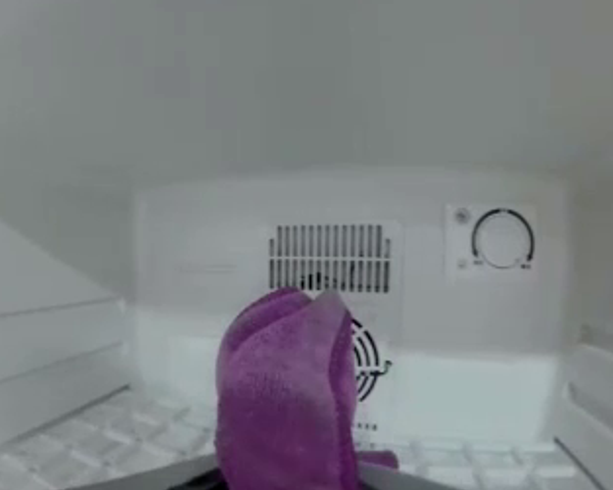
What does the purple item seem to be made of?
It seems to be made of soft fabric.
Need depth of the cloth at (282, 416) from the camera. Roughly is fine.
Around 8 centimetres.
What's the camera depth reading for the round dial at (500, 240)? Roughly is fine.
Around 16 centimetres.
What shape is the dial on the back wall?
Round
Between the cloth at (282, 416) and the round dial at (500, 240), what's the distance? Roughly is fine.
Around 16 centimetres.
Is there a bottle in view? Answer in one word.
No
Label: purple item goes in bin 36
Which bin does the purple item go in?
The purple item goes in bin 36.
